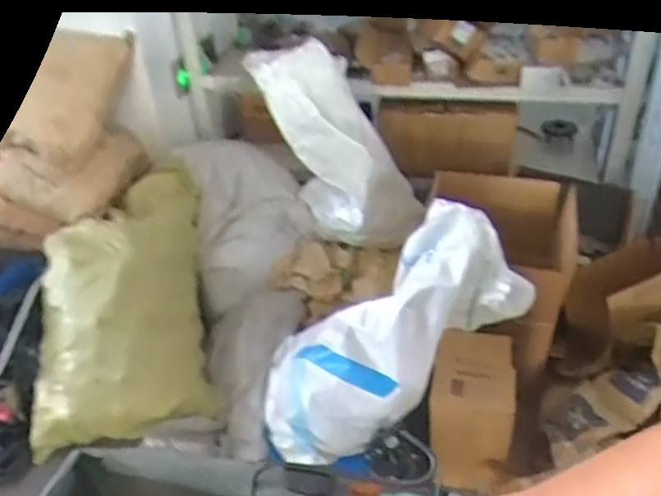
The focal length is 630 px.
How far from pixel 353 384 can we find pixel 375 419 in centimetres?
9.2

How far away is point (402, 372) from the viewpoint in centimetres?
133.9

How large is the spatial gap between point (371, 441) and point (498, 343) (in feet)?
1.269

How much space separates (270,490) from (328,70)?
1.119 m

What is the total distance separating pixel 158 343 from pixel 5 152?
0.715 meters

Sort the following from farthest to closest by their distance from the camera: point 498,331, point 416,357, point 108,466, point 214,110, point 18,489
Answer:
point 214,110 > point 18,489 > point 498,331 > point 416,357 > point 108,466

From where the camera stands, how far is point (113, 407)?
58.96 inches

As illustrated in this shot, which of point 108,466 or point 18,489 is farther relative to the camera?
point 18,489

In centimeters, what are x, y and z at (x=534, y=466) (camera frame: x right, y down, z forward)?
(44.7, 47.7, 138.1)

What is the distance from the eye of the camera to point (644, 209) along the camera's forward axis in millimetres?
2077

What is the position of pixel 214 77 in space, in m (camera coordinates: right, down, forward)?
(-0.401, -0.589, 2.186)

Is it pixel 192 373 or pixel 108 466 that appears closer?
pixel 108 466

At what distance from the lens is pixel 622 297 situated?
1.528 metres

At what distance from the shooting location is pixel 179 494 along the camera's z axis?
74.0cm

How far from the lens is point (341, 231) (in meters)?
1.775

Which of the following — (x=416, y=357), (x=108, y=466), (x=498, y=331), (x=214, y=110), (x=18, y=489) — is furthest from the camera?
(x=214, y=110)

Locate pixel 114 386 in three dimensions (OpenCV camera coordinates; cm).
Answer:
(-50.9, 32.6, 149.1)

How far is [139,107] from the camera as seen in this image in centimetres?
192.8

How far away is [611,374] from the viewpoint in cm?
146.8

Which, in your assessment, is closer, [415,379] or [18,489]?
[415,379]

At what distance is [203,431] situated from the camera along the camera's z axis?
61.67 inches

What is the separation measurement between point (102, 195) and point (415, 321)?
3.353 feet

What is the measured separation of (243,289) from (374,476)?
64.7cm
